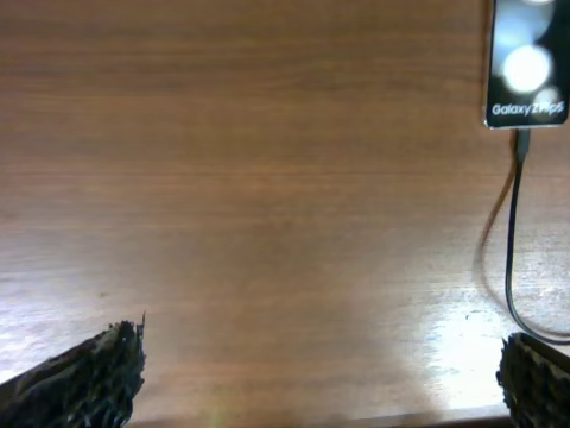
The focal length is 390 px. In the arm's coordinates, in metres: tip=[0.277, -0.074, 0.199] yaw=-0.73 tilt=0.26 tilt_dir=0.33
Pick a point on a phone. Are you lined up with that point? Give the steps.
Phone: at (536, 24)
Spot straight below the gripper: (293, 196)
Error right in the image ~ 0.184 m
Error up in the image ~ 0.130 m
Image right, in the arm's axes = (cos(yaw), sin(yaw)) = (cos(-0.73), sin(-0.73)) = (0.745, -0.667)
Image up, in the arm's axes = (-sin(yaw), cos(yaw)) = (0.667, 0.745)
Move = error right * image right + error up * image up = 0.184 * (0.745, -0.667) + 0.130 * (0.667, 0.745) = (0.224, -0.026) m
Target = tip + move = (0.277, -0.074) + (0.224, -0.026) = (0.501, -0.100) m
Length of the move = sqrt(0.224**2 + (-0.026)**2) = 0.226 m
Lined up (within 0.02 m)? 0.226 >= 0.02, so no
